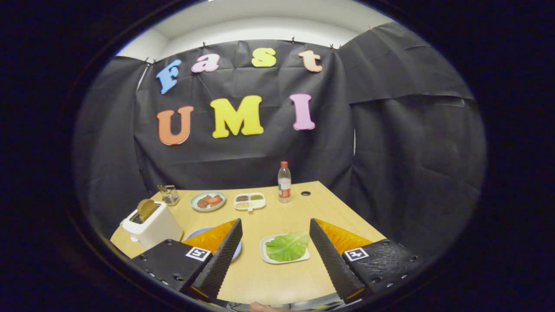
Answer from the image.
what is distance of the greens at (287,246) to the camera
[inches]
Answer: 14.0 inches.
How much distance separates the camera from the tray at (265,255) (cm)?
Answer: 32.0 centimeters.
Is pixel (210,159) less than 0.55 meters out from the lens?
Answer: Nope.
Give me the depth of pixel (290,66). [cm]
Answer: 85.8 centimeters.
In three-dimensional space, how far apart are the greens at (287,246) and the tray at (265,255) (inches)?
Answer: 3.1 inches.
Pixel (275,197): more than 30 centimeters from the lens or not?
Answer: Yep.
